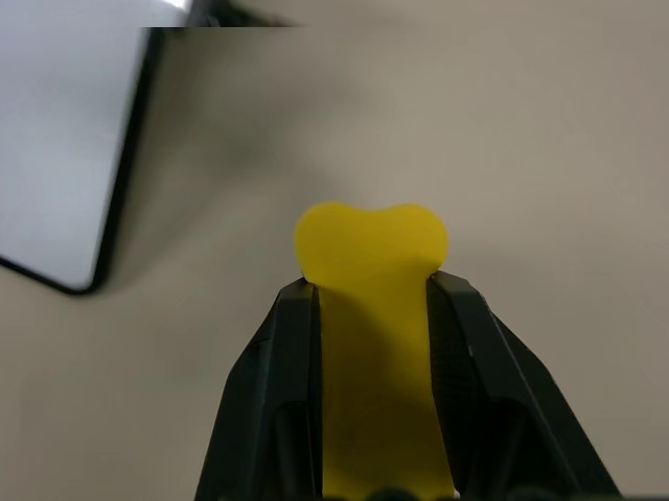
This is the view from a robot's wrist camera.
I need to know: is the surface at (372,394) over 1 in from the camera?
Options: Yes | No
Yes
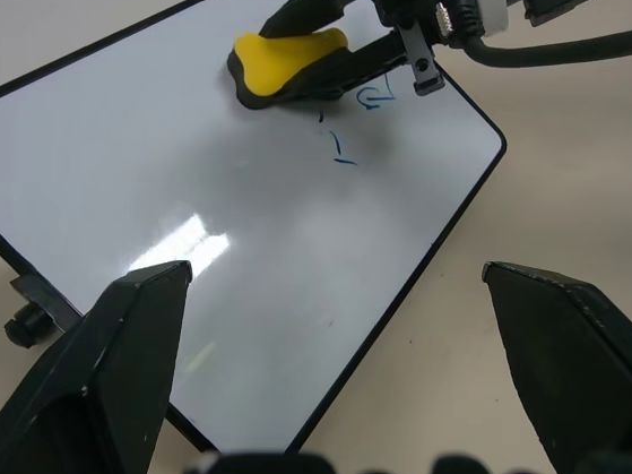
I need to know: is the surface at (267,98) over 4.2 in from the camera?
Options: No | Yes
Yes
